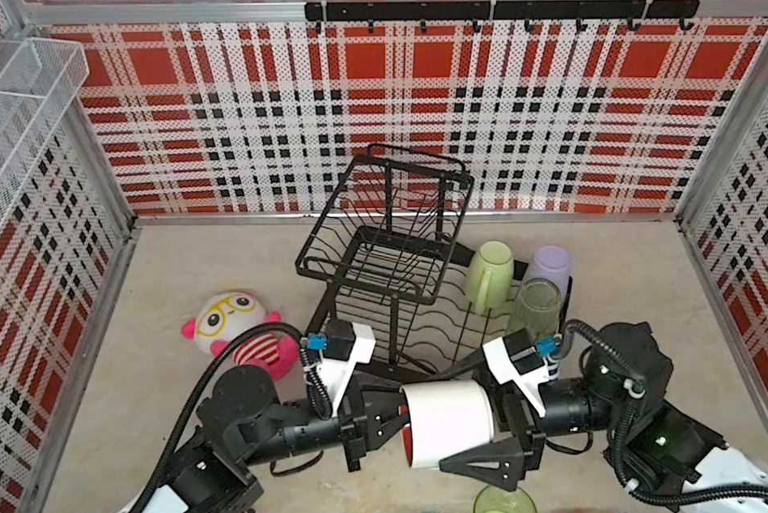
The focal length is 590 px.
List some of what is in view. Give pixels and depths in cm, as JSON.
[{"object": "lavender plastic cup", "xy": [552, 261], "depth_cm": 96.2}]
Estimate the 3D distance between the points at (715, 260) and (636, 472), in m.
0.790
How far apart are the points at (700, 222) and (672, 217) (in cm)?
5.3
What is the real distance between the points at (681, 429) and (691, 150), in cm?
77.6
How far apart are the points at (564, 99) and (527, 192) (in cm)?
23.5
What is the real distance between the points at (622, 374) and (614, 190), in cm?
80.0
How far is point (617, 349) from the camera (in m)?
0.546
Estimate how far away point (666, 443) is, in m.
0.557
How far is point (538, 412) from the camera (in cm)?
57.4
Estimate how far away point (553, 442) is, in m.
0.657
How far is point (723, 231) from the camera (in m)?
1.154
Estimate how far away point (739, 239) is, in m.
1.102
